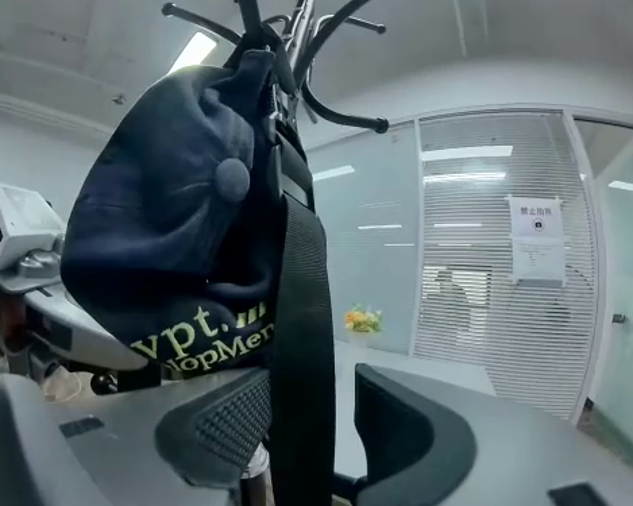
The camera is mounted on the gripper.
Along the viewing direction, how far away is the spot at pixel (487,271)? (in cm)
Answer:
~91.3 cm
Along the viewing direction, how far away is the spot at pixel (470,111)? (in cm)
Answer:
~103.4 cm
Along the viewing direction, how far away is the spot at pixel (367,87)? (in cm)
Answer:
~156.2 cm
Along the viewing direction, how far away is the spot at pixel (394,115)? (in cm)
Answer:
~138.0 cm
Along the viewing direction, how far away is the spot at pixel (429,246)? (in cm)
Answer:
~111.8 cm
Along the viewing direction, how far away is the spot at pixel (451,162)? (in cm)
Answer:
~109.6 cm
